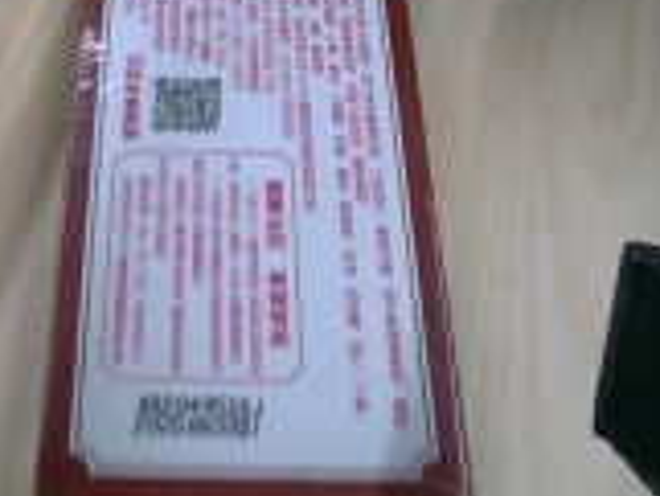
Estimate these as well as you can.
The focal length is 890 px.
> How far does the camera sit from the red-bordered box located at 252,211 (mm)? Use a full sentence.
Along the camera's viewing axis, the red-bordered box located at 252,211 is 138 mm out.
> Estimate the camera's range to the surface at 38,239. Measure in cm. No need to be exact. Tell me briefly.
The surface at 38,239 sits 16 cm from the camera.
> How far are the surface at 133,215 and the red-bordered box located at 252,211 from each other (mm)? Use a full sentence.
The Euclidean distance from the surface at 133,215 to the red-bordered box located at 252,211 measures 18 mm.
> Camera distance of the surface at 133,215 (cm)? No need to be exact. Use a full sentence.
In this image, the depth of the surface at 133,215 is roughly 13 cm.
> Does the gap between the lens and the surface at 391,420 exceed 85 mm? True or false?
True.
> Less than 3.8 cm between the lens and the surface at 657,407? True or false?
False.
